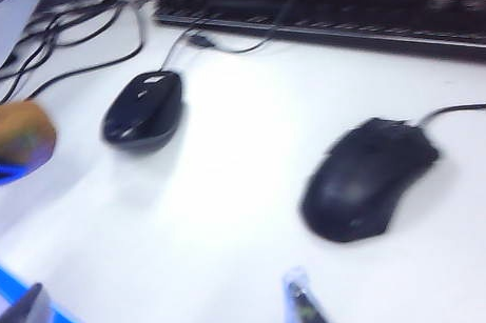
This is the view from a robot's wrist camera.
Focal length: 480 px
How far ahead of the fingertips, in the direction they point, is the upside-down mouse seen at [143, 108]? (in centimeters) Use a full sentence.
The remaining forward travel before the fingers are even with the upside-down mouse seen at [143, 108] is 28.9 cm.
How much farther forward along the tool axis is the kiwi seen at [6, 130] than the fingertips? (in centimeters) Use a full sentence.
The kiwi seen at [6, 130] lies ahead of the gripper tips, along the gripper axis, by 20.6 cm.
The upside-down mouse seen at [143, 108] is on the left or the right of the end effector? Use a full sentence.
The upside-down mouse seen at [143, 108] lies to the gripper's left.
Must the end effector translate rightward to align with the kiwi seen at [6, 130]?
No.
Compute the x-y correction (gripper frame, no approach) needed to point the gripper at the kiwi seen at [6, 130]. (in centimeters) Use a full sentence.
The alignment correction needed for the kiwi seen at [6, 130] in gripper coordinates is 13.5 cm to the left and 10.6 cm down.
